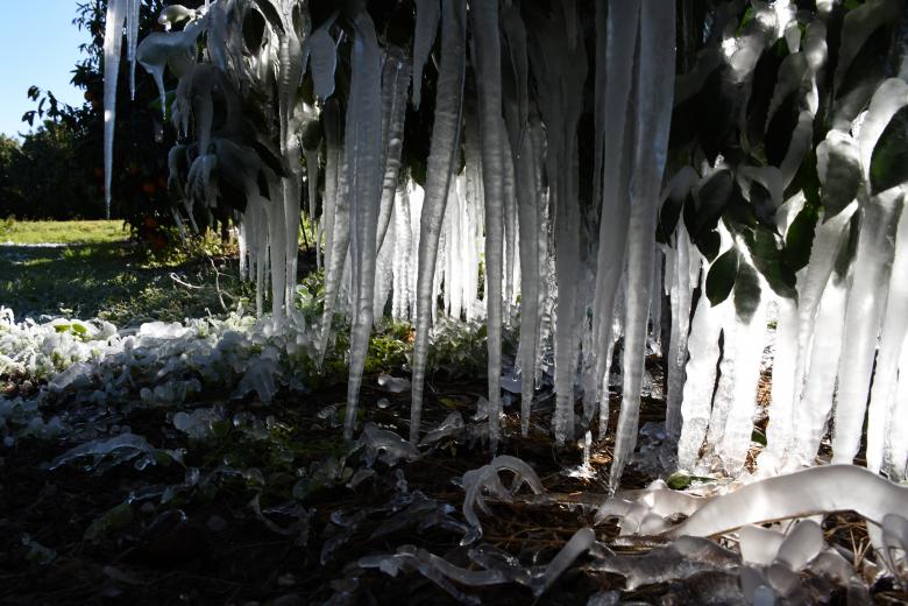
1. Camera-to-icicle located at <361, 197> range?
In camera coordinates, the icicle located at <361, 197> has a depth of 0.982 m.
2. Guess how far the green leaf located at <837, 171> is from the lens.
The distance between the lens and the green leaf located at <837, 171> is 0.839 m.
3. What distance separates pixel <750, 181> from the camera?
The camera is separated from pixel <750, 181> by 0.922 m.
4. Distance from camera: which is greater, pixel <898, 297> or pixel <531, 33>?
Of the two, pixel <898, 297> and pixel <531, 33>, the farther is pixel <531, 33>.
5. Depth reading at pixel <830, 273>?
The estimated depth of pixel <830, 273> from the camera is 0.925 m.
6. Now find how far the green leaf located at <837, 171> is from the icicle located at <361, 197>.
Straight-line distance, the icicle located at <361, 197> to the green leaf located at <837, 171>: 0.478 m.
